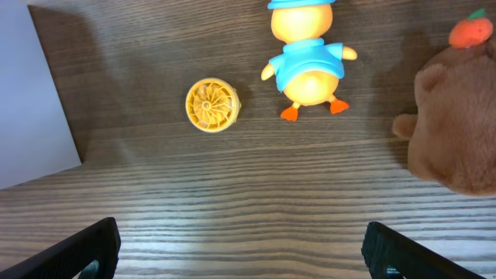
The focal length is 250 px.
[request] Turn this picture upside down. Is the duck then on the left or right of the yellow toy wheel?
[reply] Left.
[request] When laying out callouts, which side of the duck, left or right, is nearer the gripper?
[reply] Left.
